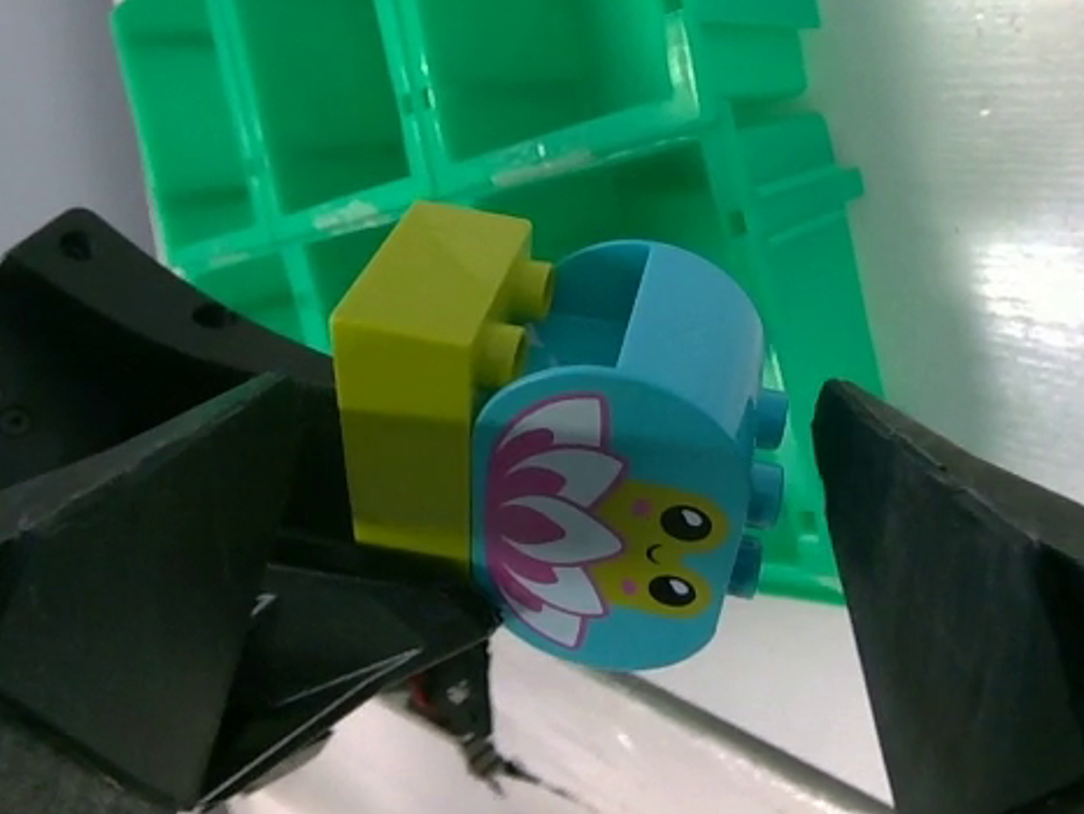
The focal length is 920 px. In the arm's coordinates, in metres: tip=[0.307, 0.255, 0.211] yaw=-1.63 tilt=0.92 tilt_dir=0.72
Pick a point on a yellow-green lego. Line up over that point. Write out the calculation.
Yellow-green lego: pixel (424, 329)
Spot straight below the gripper: (553, 397)
Error right in the picture ≈ 0.007 m (measured in the arm's xy plane; from this camera angle, the point appears left of the landing spot)
Error up in the picture ≈ 0.020 m
Picture right, in the arm's axes = (cos(yaw), sin(yaw)) = (cos(-1.63), sin(-1.63)) = (-0.059, -0.998)
Picture up, in the arm's axes = (-sin(yaw), cos(yaw)) = (0.998, -0.059)
Move = error right × picture right + error up × picture up = 0.007 × (-0.059, -0.998) + 0.020 × (0.998, -0.059) = (0.020, -0.008) m
Target = tip + move = (0.307, 0.255) + (0.020, -0.008) = (0.327, 0.247) m
Distance to move = √(0.020² + (-0.008)²) = 0.022 m
Lined up before the move (within 0.02 m)? 0.022 ≥ 0.02, so no
